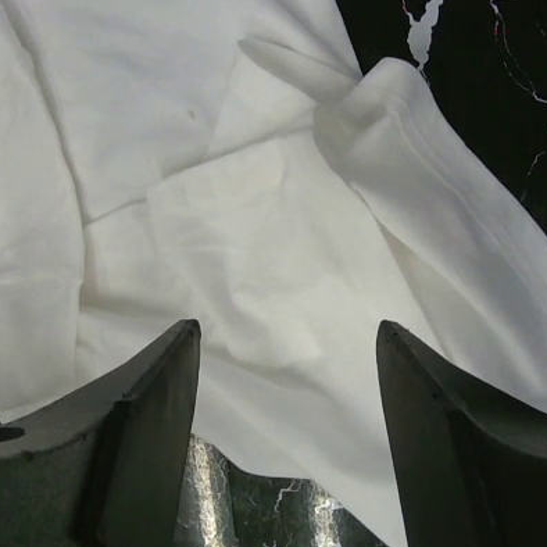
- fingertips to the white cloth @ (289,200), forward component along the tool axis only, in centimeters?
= 10.7
